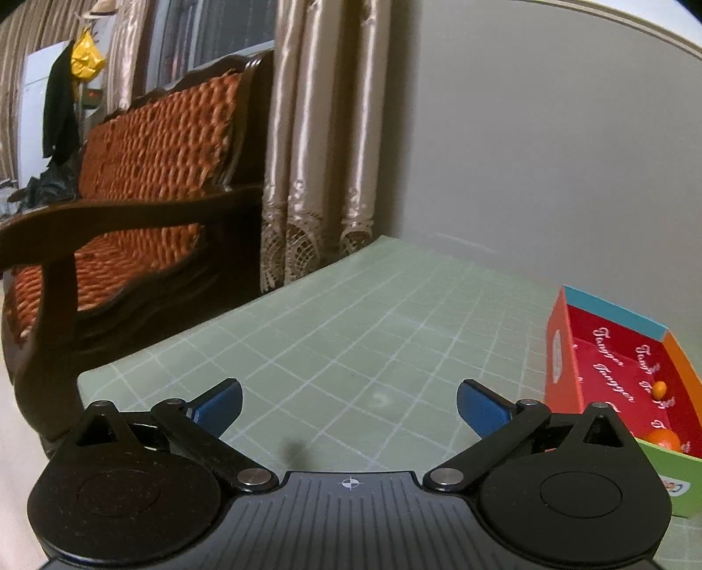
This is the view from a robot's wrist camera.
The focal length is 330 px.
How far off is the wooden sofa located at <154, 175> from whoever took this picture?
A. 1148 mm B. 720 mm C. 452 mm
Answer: B
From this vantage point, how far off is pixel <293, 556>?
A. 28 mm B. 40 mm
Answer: B
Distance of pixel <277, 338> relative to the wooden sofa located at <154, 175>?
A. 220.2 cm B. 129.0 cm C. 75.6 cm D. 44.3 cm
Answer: C
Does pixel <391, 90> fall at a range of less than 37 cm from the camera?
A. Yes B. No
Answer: B
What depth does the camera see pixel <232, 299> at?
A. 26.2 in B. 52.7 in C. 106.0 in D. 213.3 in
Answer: A
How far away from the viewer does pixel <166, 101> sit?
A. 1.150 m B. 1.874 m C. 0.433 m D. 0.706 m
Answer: D
